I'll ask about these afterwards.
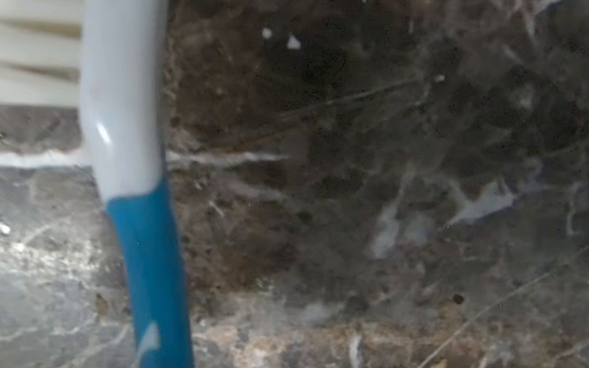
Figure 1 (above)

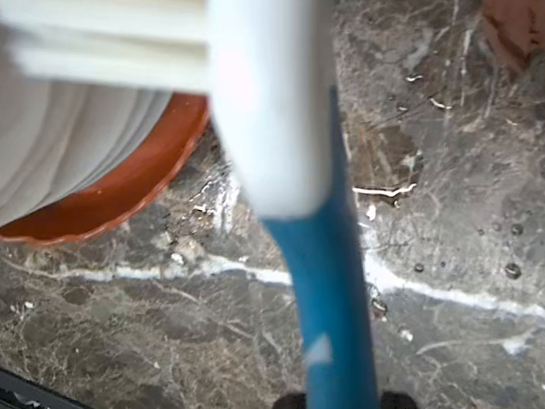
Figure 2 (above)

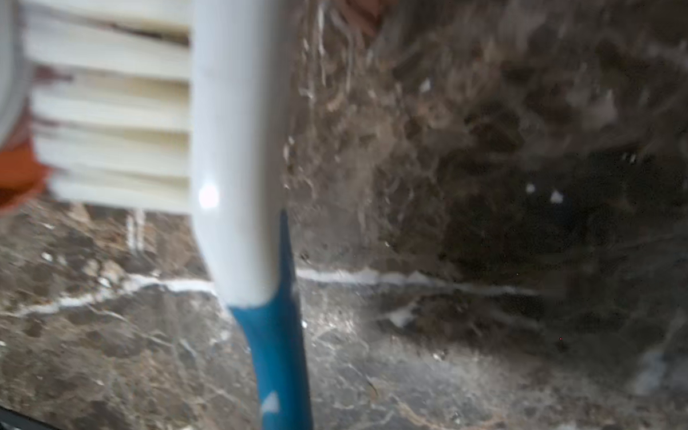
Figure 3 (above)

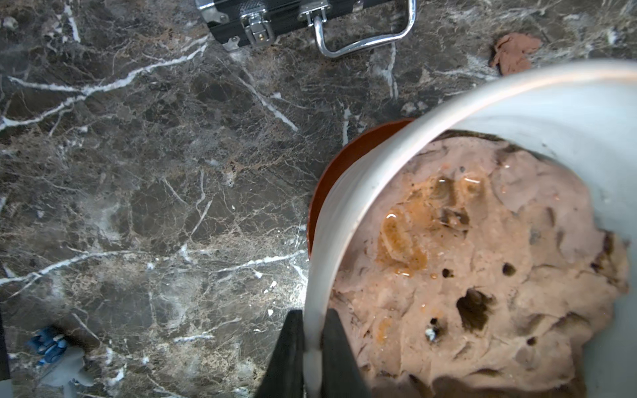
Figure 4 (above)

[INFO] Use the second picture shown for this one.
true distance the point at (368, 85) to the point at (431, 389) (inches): 4.6
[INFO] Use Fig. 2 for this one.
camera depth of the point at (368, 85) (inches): 7.4
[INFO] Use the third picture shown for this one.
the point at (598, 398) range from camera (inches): 5.6
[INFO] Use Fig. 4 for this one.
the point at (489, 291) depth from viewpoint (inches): 4.4
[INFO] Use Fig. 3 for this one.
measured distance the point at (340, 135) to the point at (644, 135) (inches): 3.6
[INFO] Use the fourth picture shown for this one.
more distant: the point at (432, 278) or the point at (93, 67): point at (93, 67)
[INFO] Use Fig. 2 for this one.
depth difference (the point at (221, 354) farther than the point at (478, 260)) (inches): 2.4
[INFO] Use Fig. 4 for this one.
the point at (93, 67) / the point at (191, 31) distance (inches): 4.6
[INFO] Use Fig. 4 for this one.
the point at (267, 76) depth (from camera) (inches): 9.6
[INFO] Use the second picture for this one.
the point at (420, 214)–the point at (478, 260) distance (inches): 1.0
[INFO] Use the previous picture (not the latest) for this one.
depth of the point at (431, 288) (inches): 5.8
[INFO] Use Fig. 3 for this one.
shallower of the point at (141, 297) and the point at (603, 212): point at (603, 212)
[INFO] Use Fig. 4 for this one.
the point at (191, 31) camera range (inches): 9.6
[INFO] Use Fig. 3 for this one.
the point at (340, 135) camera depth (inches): 5.8
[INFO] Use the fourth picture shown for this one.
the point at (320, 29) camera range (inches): 8.7
